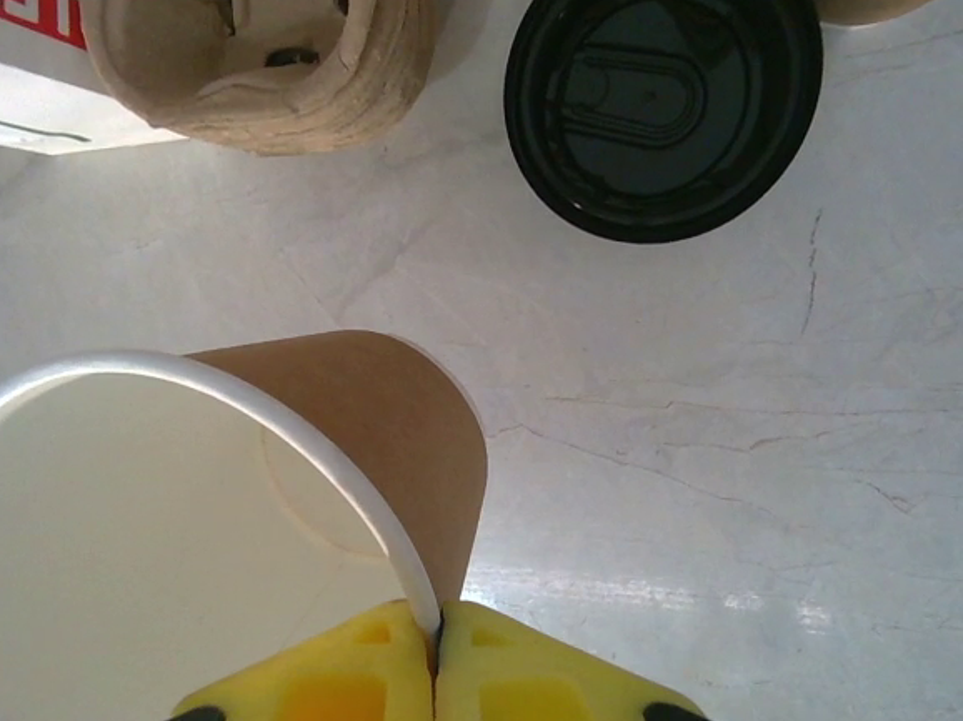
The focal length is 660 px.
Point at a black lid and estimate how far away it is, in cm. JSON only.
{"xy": [660, 104], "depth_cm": 21.7}
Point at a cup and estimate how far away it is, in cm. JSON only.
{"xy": [154, 520], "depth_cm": 14.3}
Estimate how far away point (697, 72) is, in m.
0.21
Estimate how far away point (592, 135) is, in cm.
22.0
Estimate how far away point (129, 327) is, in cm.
34.2
